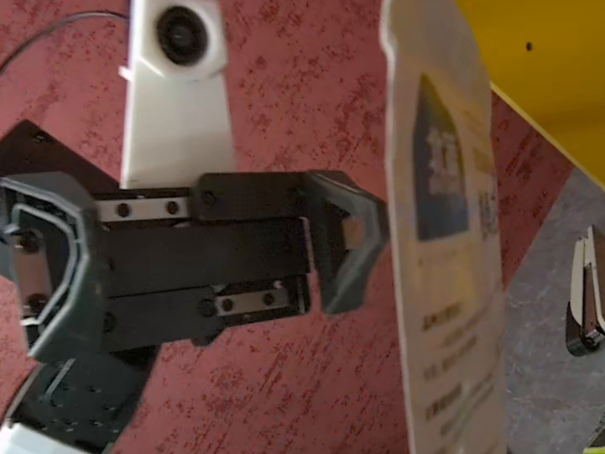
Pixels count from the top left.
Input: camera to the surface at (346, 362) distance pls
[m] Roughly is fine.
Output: 0.81 meters.
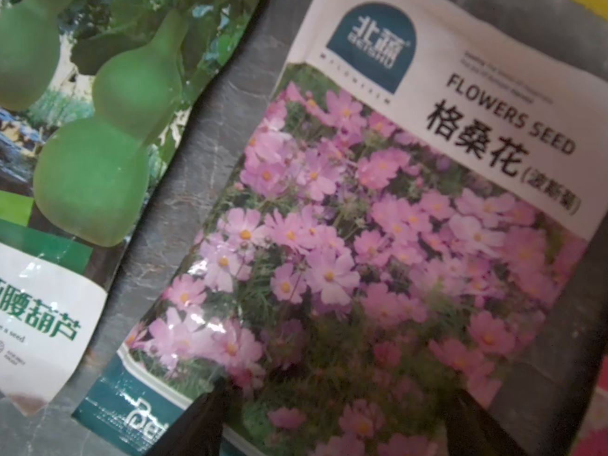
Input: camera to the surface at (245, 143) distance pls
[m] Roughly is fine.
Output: 0.11 meters.
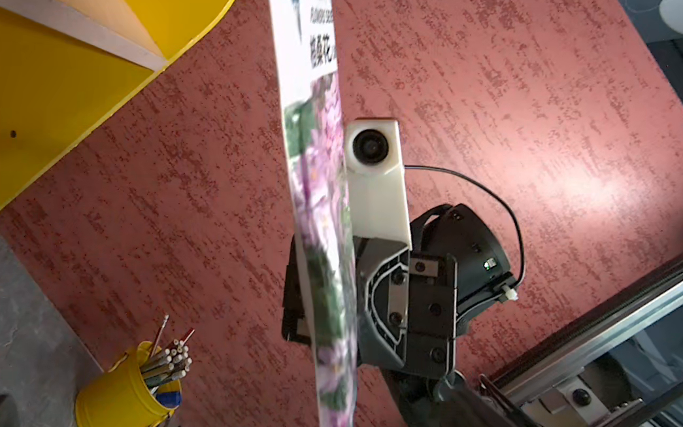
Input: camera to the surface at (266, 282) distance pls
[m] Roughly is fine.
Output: 0.74 meters.
